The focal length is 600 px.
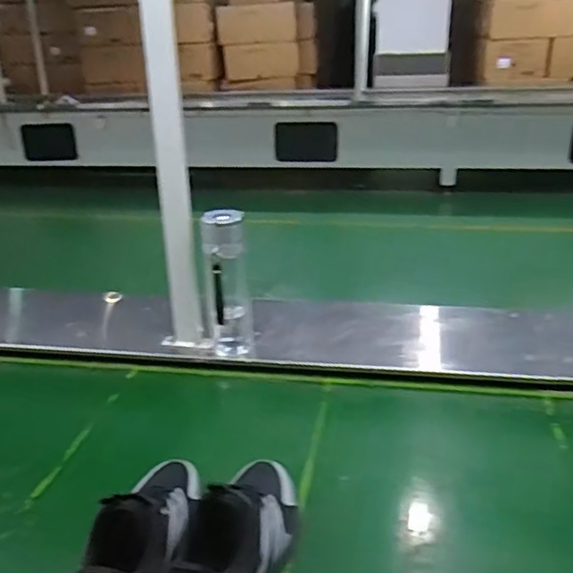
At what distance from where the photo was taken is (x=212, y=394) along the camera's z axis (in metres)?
1.017

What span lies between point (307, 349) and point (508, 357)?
348 millimetres

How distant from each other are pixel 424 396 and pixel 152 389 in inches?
17.63

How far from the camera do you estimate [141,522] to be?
58.3cm

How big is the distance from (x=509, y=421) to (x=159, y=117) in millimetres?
703

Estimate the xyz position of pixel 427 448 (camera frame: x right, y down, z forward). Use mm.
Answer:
(202, 231, 859)

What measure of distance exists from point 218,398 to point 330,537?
372mm

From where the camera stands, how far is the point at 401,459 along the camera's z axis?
833 mm

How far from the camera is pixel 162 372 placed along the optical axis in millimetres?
1048

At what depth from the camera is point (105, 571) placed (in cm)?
52.8

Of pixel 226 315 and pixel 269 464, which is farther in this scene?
pixel 226 315

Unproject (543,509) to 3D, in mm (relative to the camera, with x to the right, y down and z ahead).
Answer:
(314, 272, 734)

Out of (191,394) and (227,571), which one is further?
(191,394)

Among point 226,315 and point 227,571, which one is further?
point 226,315

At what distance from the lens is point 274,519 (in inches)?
25.26

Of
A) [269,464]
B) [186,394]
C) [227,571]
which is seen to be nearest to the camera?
[227,571]

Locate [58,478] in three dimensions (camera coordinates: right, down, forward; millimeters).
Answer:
(-302, 255, 796)

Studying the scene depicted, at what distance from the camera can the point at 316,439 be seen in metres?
0.854

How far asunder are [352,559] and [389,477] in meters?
0.149

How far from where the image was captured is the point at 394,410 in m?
0.934

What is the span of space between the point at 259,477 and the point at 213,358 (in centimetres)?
36.9

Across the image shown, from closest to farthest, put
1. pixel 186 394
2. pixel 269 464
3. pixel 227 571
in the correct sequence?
pixel 227 571
pixel 269 464
pixel 186 394

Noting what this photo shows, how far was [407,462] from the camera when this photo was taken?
0.827 meters
